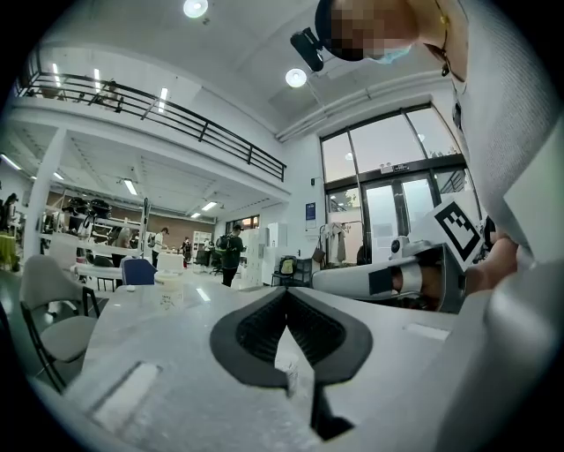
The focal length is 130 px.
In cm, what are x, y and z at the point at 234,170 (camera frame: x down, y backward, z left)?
(-111.3, -270.9, 109.2)

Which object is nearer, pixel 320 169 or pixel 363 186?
pixel 363 186

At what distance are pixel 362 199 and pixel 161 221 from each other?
785.4 centimetres

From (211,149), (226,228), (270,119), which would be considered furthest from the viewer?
(226,228)

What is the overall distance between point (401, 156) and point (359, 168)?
3.542 ft

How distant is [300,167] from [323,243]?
240.5 cm

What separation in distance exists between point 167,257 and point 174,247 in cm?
227.8

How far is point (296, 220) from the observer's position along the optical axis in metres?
3.77

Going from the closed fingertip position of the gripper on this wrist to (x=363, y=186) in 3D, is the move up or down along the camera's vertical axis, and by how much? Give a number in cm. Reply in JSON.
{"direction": "up", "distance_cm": 90.0}

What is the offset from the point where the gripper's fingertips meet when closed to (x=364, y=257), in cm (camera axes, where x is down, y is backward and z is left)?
(63.5, -219.2, -152.5)

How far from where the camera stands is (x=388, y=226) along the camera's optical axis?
7.990ft

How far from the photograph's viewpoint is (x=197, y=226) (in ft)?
19.94

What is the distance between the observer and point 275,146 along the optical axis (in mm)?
4189

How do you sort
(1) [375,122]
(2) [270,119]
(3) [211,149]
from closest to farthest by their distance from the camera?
(3) [211,149], (1) [375,122], (2) [270,119]

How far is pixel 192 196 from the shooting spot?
3.98 metres

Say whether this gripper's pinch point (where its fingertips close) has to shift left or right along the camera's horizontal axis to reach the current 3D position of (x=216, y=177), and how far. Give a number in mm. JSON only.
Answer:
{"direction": "left", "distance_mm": 1496}

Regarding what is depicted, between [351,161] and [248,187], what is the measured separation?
9.073 ft

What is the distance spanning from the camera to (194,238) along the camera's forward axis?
5880mm

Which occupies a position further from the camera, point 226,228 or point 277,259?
point 226,228

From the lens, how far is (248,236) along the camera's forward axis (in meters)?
4.26

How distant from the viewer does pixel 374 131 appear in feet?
9.12

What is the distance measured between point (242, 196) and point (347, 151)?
348.9cm

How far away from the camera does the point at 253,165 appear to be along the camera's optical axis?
3374 millimetres

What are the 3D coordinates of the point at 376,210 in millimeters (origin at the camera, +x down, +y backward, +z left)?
(-249, -2641, -2061)

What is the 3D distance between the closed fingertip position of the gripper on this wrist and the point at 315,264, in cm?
326.6

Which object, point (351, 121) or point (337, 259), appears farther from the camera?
point (351, 121)

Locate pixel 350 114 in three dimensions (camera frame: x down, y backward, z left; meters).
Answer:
(-3.064, -2.961, -1.866)
